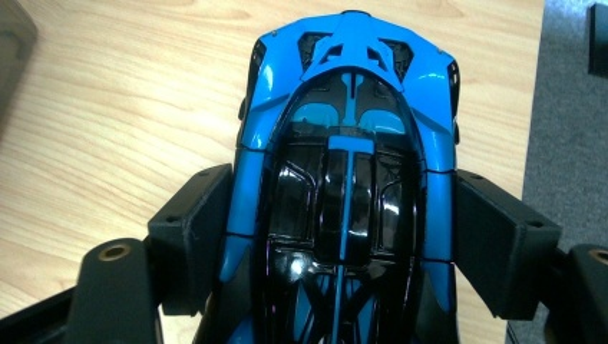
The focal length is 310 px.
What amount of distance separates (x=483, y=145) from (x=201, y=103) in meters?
0.20

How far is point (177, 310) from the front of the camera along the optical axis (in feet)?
0.23

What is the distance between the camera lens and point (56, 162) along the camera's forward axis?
0.668 feet

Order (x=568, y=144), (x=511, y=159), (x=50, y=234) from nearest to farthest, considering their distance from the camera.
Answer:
(x=50, y=234), (x=511, y=159), (x=568, y=144)

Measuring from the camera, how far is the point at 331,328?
75mm

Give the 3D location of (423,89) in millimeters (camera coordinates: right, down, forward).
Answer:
(34, -23, 89)

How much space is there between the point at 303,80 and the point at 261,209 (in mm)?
39

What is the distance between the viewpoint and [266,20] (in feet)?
0.81

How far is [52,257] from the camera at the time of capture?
18.2cm

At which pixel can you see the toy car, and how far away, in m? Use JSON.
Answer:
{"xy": [347, 178], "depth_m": 0.082}

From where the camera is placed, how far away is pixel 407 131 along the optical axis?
88 mm

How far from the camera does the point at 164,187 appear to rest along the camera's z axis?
0.20 metres

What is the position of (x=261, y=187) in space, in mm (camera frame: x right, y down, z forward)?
(-11, 4, 83)

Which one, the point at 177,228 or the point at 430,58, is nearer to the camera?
the point at 177,228

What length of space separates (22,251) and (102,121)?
0.09m

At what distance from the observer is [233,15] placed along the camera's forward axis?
25.0 centimetres

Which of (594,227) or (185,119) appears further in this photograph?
(594,227)
